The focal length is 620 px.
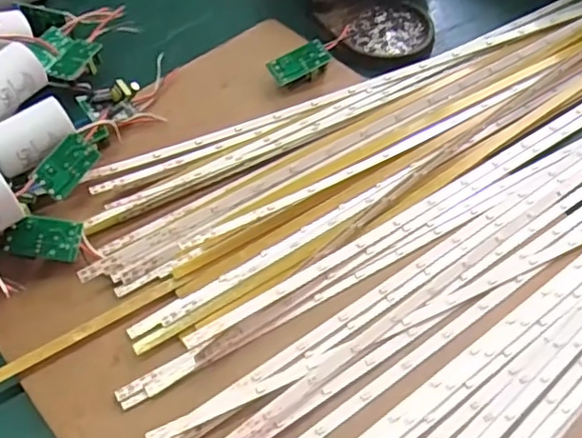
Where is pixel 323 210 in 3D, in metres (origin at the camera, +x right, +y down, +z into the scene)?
(0.018, -0.004, 0.332)

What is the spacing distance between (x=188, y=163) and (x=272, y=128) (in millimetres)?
55

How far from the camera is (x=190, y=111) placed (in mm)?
382

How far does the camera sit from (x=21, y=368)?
11.30 inches

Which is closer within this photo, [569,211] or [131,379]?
[131,379]

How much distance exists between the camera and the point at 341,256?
0.31m

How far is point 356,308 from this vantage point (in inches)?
11.76

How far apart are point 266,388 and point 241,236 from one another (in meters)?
0.08

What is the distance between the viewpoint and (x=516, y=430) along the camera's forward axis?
26.8 centimetres

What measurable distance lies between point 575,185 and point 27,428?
307 millimetres

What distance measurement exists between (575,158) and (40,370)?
308mm

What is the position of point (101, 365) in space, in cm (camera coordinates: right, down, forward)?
(-8.8, 6.8, 28.8)

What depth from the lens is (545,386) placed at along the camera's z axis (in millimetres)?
277

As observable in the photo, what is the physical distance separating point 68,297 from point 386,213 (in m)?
0.17

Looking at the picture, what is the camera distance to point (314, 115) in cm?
37.4

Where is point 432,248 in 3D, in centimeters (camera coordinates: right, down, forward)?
(7.3, 1.6, 32.1)

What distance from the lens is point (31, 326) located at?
300 mm

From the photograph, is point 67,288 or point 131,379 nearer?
point 131,379

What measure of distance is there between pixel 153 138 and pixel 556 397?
25.5 cm

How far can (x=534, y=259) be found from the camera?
1.035ft

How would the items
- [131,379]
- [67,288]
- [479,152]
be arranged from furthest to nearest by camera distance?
[479,152] → [67,288] → [131,379]

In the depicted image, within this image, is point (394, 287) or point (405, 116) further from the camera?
point (405, 116)

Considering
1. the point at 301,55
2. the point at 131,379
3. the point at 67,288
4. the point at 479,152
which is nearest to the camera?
the point at 131,379
